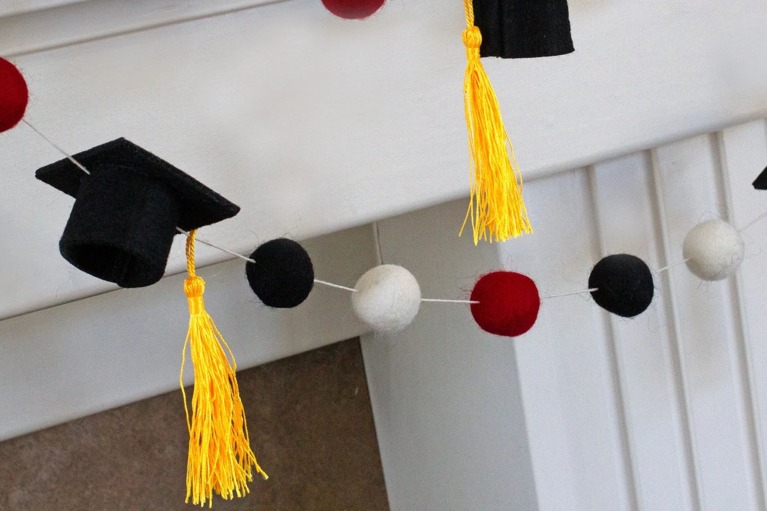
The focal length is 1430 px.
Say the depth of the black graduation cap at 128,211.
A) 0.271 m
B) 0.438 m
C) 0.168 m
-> B
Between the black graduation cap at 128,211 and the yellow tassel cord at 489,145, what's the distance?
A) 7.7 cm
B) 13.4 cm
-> B
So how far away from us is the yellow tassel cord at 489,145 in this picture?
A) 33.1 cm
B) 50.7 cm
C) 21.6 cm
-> B
